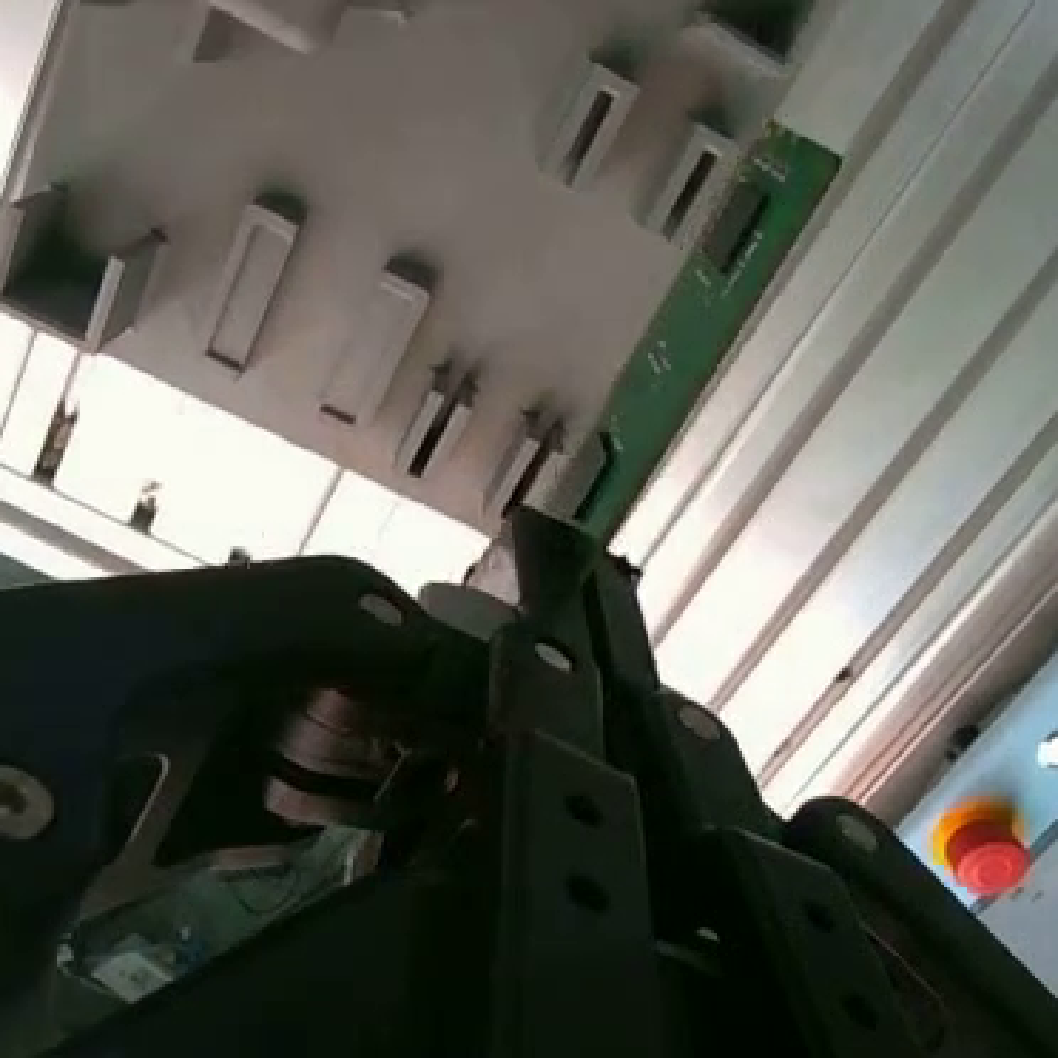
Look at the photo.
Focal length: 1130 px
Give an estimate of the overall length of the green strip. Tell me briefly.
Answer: Roughly 6.2 centimeters at its longest.
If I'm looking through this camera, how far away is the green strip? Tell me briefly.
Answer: Maybe 16.0 centimeters.
